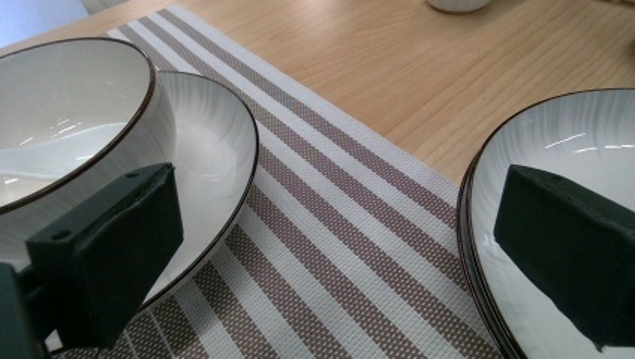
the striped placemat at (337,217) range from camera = 17.6 cm.
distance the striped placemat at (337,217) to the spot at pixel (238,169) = 6.1 cm.
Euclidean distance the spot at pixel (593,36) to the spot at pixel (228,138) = 29.7 cm.
